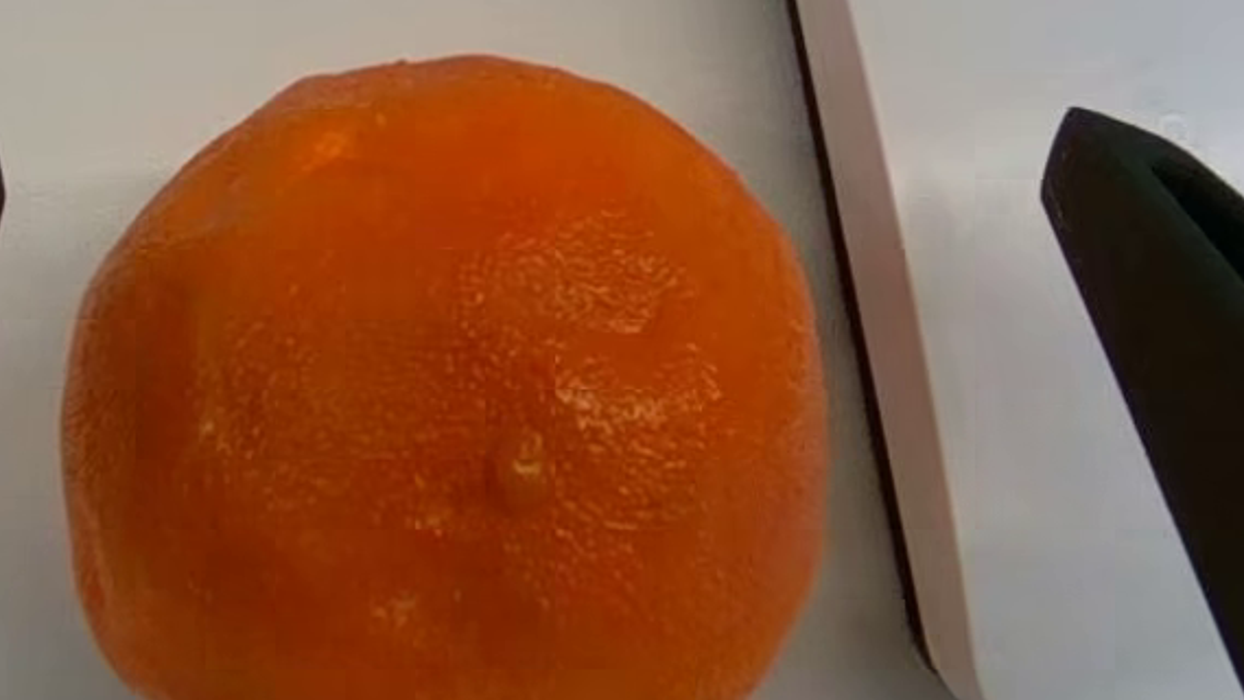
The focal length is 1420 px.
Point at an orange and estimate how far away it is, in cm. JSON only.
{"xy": [449, 368], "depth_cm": 11.3}
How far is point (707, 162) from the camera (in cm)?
13.1
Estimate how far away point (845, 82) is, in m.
0.172
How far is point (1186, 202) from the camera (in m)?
0.107
